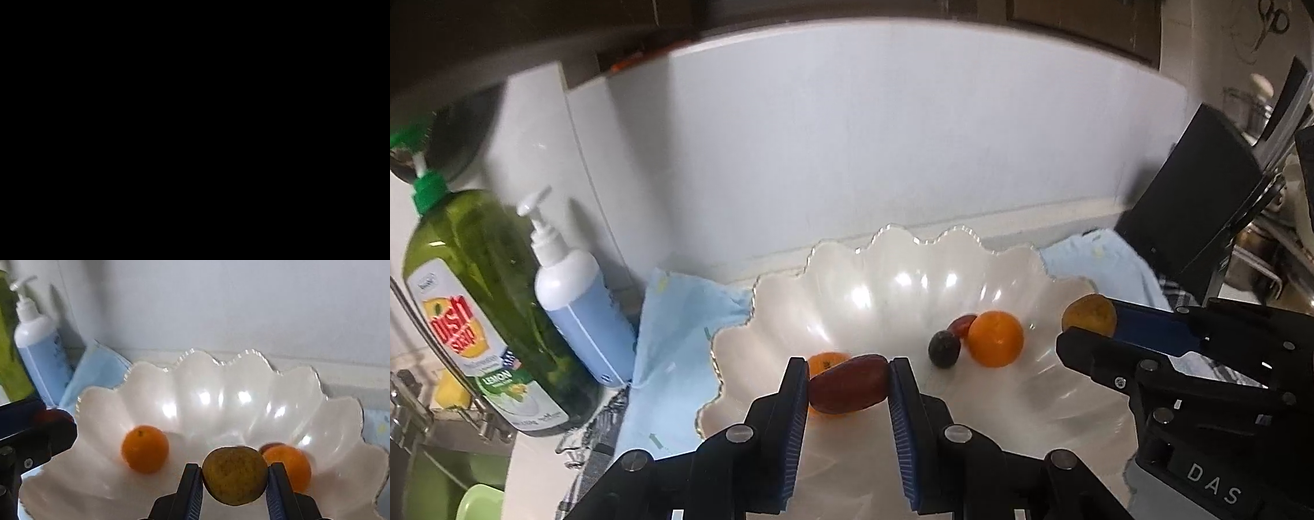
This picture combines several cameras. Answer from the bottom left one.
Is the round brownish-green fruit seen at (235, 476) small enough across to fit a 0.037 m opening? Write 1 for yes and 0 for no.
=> 1
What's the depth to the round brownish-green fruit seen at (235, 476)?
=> 0.108 m
